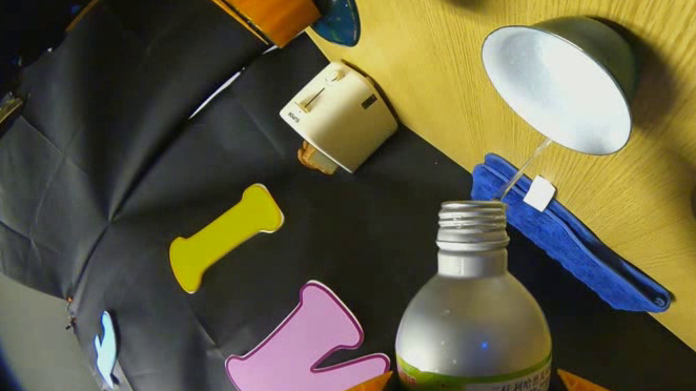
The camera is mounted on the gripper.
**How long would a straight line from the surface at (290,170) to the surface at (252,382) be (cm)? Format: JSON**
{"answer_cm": 47.2}

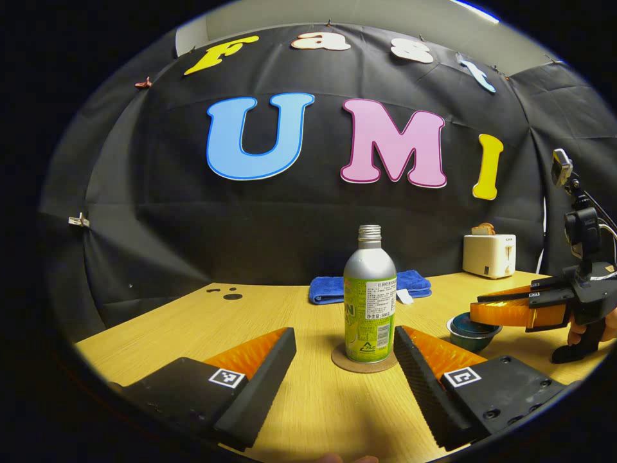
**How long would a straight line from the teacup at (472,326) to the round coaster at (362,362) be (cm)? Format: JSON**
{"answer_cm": 15.9}

